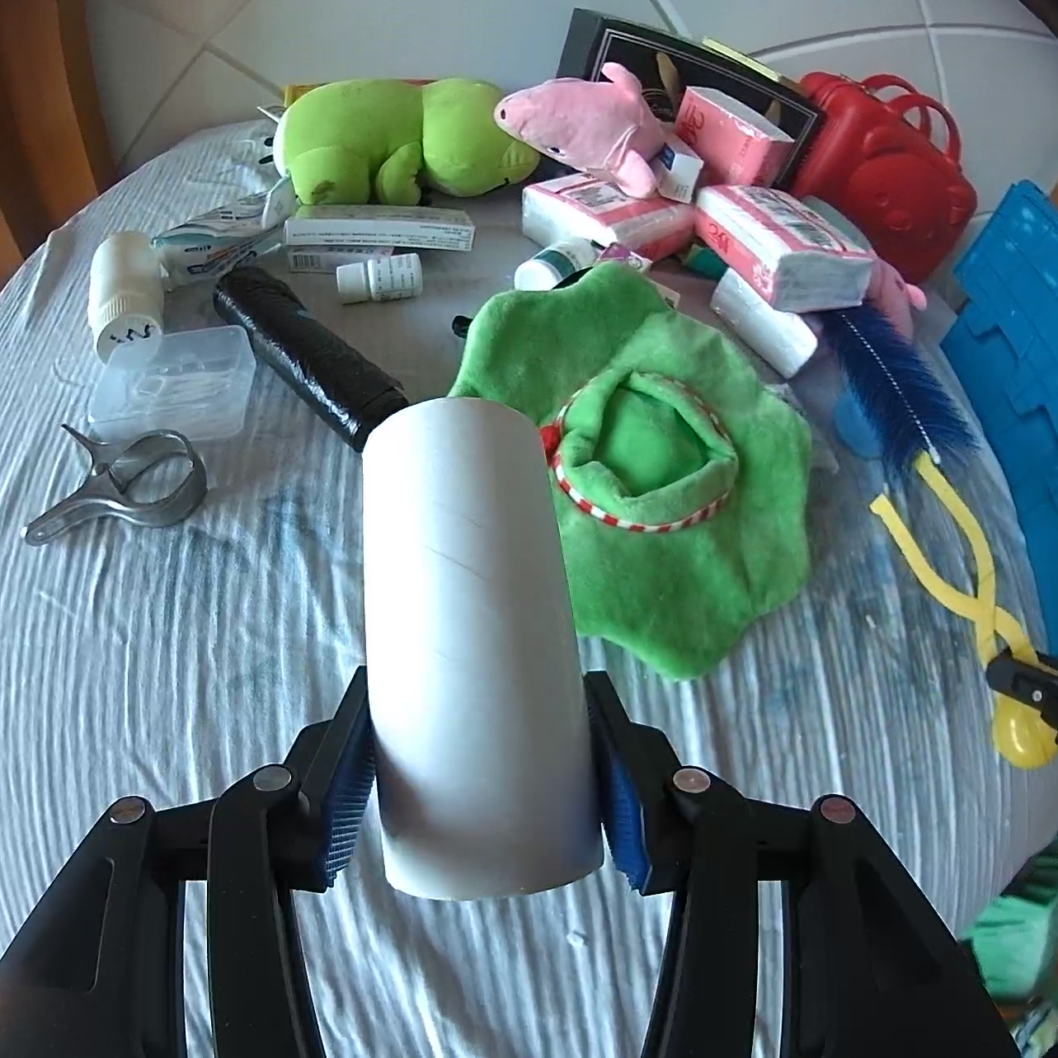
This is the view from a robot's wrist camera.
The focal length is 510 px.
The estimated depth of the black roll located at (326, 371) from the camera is 227 millimetres.
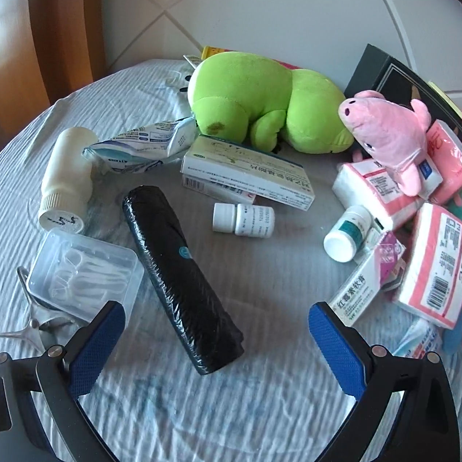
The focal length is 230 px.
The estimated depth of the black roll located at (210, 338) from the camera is 134 millimetres.
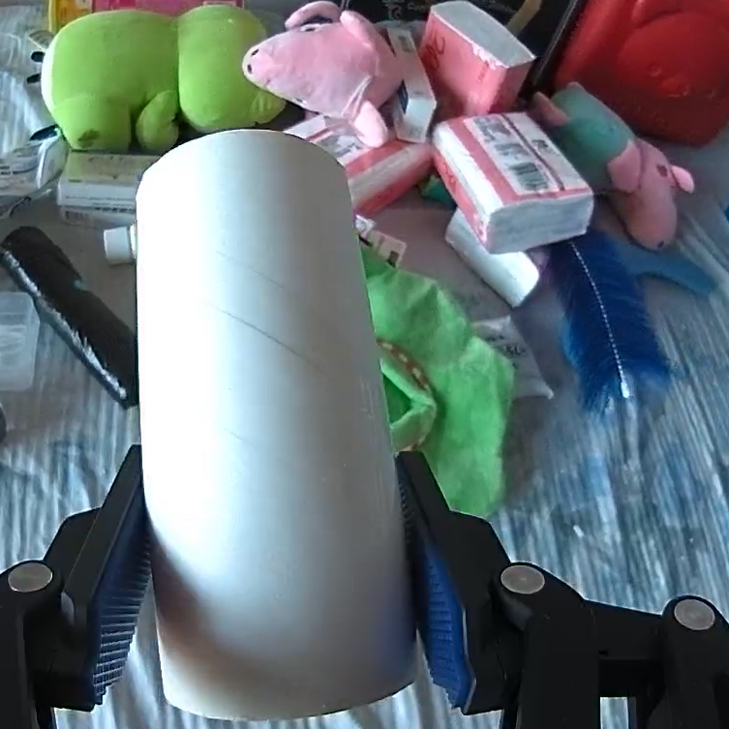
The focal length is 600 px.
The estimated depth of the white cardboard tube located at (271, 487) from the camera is 84 millimetres.
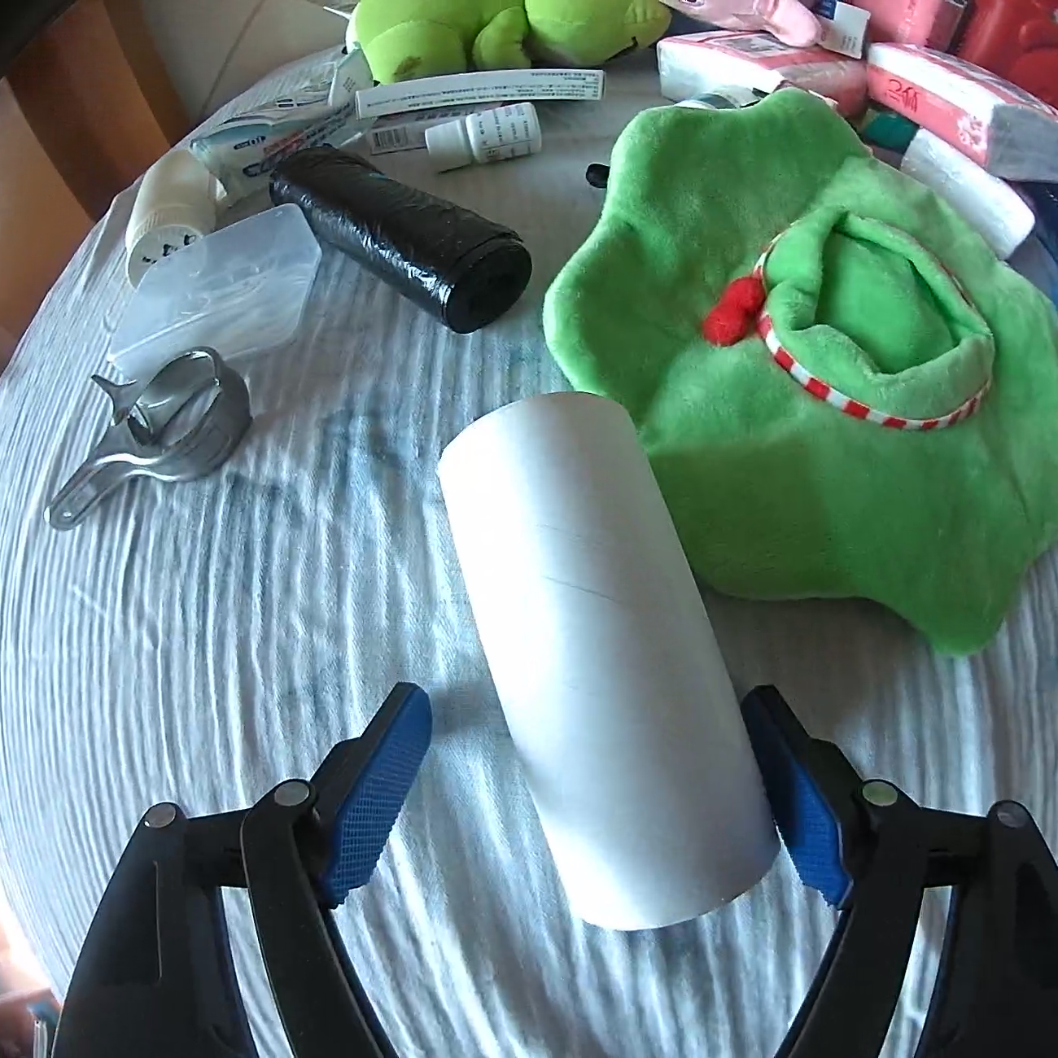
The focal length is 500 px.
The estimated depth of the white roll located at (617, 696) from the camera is 81 millimetres.
